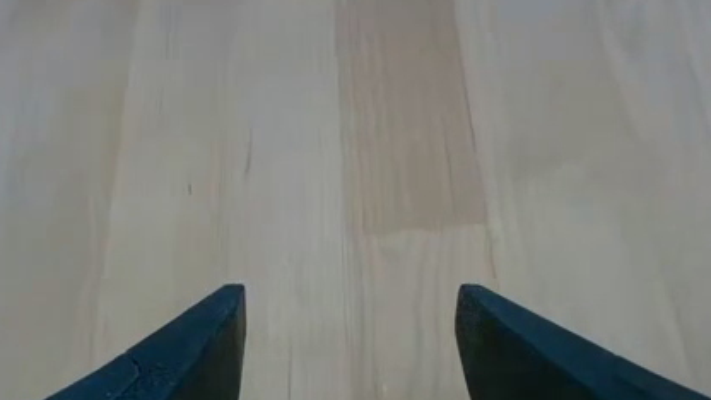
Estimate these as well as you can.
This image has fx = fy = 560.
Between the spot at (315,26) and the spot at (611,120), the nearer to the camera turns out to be the spot at (611,120).
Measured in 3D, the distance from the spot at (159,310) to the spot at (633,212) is sixteen centimetres.
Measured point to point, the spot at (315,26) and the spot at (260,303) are twelve centimetres apart.
